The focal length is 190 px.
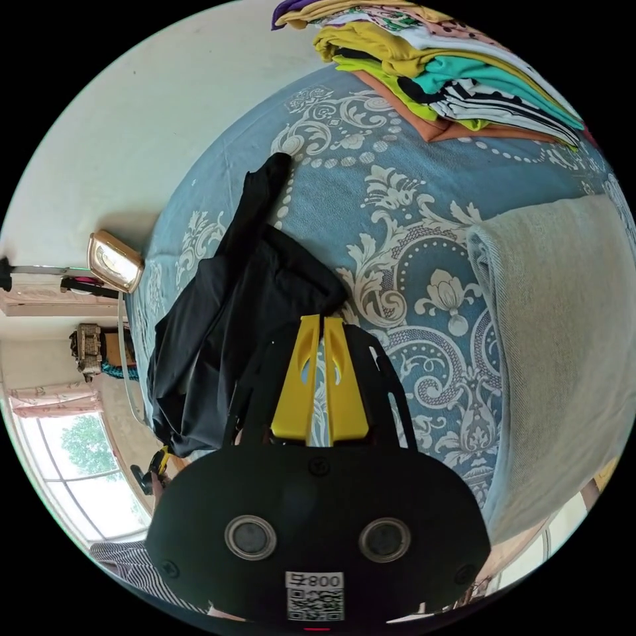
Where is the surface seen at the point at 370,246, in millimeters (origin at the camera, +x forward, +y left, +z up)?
(138, -39, 61)

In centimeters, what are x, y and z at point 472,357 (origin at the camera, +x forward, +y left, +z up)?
(10.6, -10.6, -2.3)

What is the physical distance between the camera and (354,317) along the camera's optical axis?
146 mm

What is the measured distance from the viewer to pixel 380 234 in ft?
0.438

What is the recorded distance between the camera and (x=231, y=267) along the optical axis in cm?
20.4

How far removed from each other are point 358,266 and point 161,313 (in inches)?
19.38

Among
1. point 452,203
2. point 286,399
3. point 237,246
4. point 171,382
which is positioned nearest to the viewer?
point 286,399

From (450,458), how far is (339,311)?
15.6 cm

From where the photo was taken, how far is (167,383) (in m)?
0.303

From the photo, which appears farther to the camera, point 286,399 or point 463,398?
point 463,398

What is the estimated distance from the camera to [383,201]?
0.131 metres

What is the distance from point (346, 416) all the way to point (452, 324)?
10.2 centimetres

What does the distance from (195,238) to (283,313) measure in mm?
263

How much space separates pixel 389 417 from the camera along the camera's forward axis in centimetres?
6.3

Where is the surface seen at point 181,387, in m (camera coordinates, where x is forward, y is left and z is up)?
(0.310, 0.289, -0.131)

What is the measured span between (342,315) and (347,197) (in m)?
0.107

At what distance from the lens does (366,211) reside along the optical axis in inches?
5.49

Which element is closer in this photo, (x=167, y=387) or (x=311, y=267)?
(x=311, y=267)

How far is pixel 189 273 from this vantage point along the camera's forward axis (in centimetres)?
28.7

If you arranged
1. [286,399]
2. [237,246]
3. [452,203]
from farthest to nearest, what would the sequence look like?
1. [237,246]
2. [452,203]
3. [286,399]

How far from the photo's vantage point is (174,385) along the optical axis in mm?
303

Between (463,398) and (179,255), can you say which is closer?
(463,398)

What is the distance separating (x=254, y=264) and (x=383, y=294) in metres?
0.142
